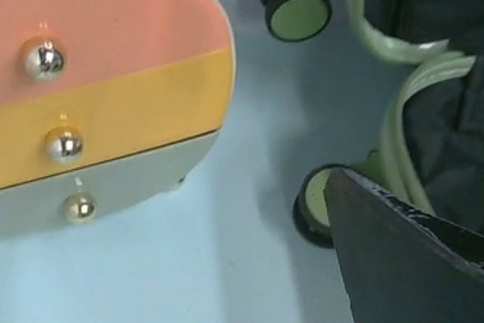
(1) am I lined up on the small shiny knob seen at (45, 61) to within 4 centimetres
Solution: No.
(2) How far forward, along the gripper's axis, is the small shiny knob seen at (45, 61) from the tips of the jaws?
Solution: 11.5 centimetres.
